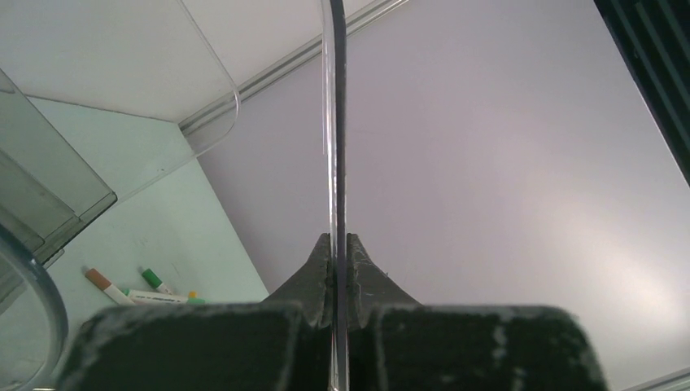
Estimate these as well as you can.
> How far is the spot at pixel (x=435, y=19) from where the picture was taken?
768 millimetres
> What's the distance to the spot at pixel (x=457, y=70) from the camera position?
772 millimetres
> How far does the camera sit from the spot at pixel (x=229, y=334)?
32 millimetres
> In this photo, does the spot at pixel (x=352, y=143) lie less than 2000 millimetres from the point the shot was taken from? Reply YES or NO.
YES
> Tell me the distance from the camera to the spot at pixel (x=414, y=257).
829 millimetres
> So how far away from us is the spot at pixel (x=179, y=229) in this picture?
655 millimetres
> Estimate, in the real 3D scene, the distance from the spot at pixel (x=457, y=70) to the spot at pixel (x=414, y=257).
436 millimetres
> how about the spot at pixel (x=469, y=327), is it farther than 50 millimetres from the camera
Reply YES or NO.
NO
